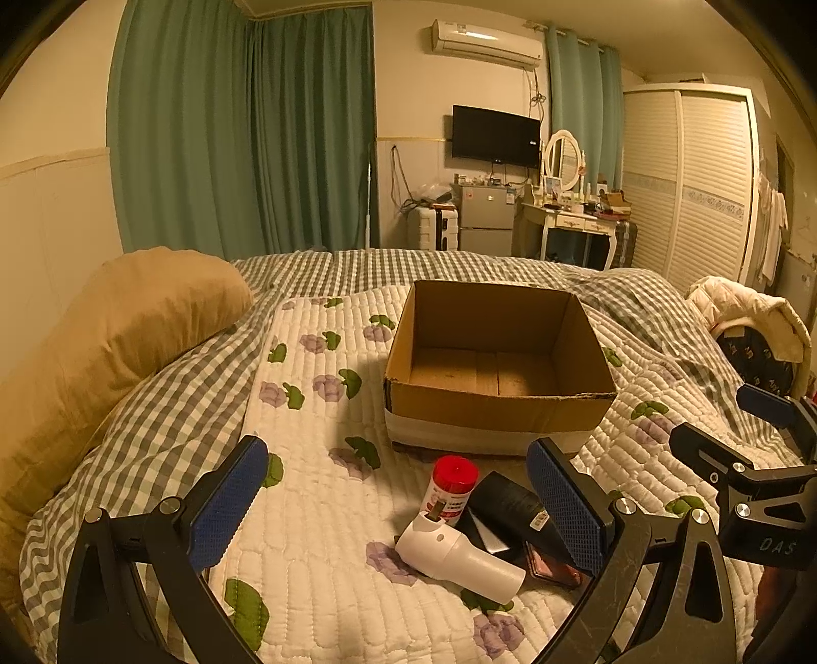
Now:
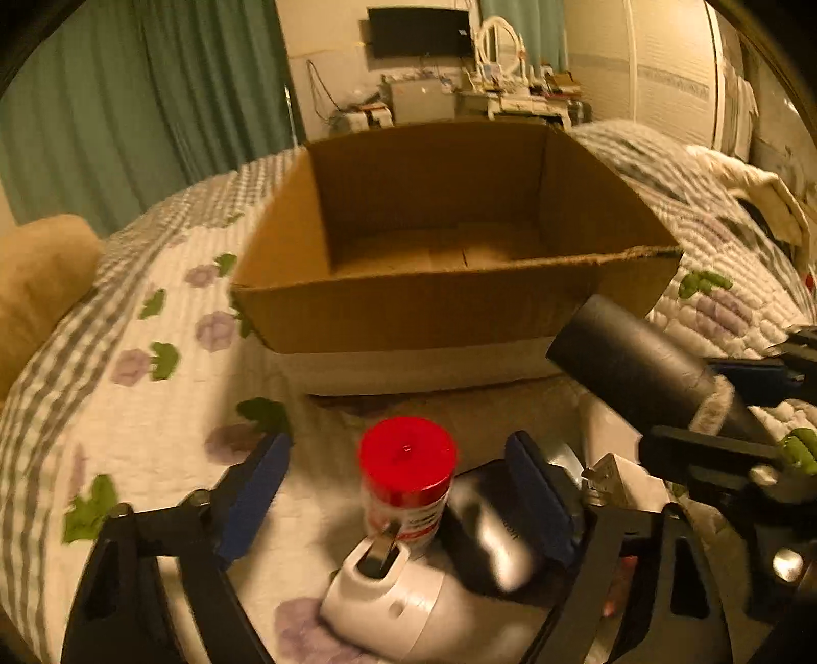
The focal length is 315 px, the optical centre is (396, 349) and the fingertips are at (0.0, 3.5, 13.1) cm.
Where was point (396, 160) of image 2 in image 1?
[467, 306]
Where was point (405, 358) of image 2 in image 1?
[456, 430]
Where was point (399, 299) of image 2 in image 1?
[463, 402]
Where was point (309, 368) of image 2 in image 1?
[402, 426]
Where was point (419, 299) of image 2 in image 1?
[470, 404]
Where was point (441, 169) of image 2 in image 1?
[495, 317]
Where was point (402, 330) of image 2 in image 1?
[458, 416]
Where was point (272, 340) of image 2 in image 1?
[394, 407]
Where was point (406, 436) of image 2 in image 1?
[455, 463]
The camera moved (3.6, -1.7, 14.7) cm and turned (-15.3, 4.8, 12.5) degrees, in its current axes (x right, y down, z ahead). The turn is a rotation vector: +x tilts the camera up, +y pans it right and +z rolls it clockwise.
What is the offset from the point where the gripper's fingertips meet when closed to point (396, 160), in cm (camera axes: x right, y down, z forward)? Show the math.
Same point in image 1: (467, 306)
Lens distortion: too large to triangulate
Depth by eye ≈ 23.5 cm
Right of the camera ≈ 0.0 cm
Down from the camera ≈ -16.2 cm
Offset = (right, down, depth) - fingertips = (0.0, -16.2, 23.5) - (0.0, 3.5, 13.1) = (0.0, -19.7, 10.4) cm
Between the fingers? no
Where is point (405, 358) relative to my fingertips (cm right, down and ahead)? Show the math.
Same point in image 1: (456, 430)
Lens distortion: too large to triangulate
Depth by eye ≈ 14.9 cm
Right of the camera = (x - centre x) × depth / focal length = (405 - 396) × 14.9 / 315 = 0.4 cm
Down from the camera = (y - centre y) × depth / focal length = (358 - 349) × 14.9 / 315 = 0.4 cm
Offset = (right, down, depth) - fingertips = (0.4, 0.4, 14.9) - (0.0, 3.5, 13.1) = (0.4, -3.1, 1.8) cm
Between the fingers? no
